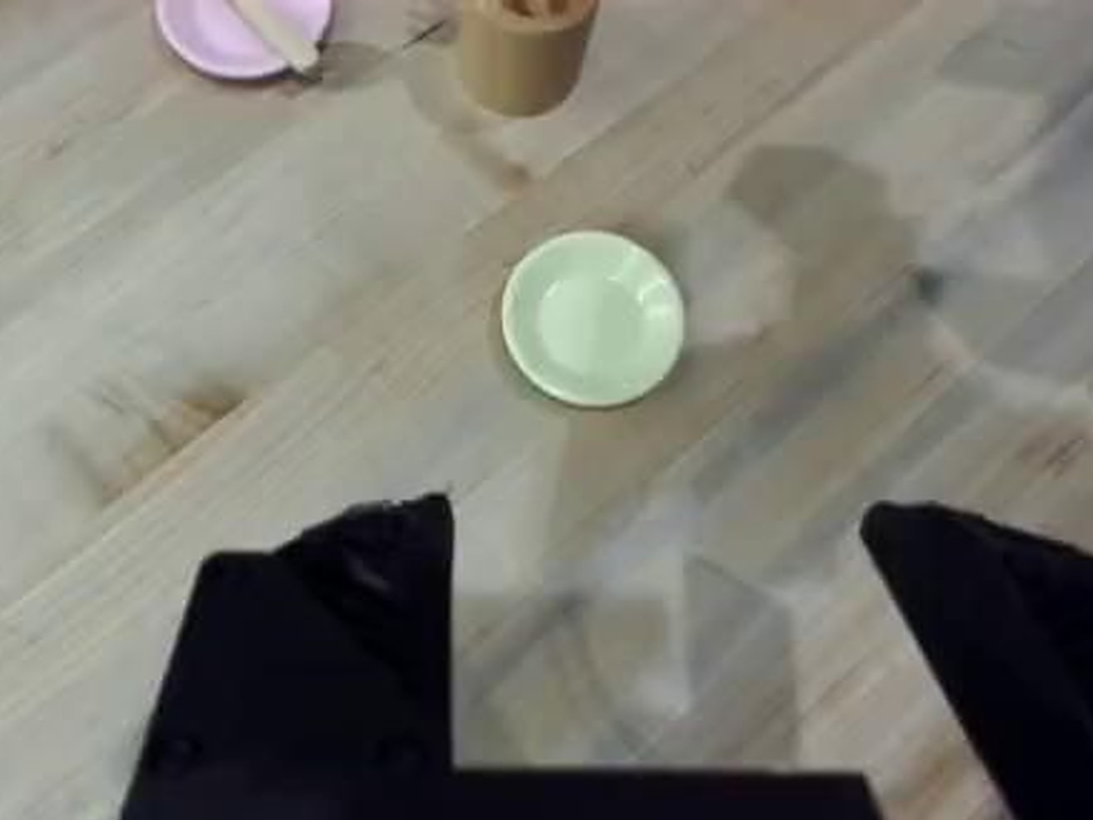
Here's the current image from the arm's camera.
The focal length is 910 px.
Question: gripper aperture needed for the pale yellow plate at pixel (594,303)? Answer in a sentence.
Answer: A grasp on the pale yellow plate at pixel (594,303) requires a jaw opening of about 8 cm.

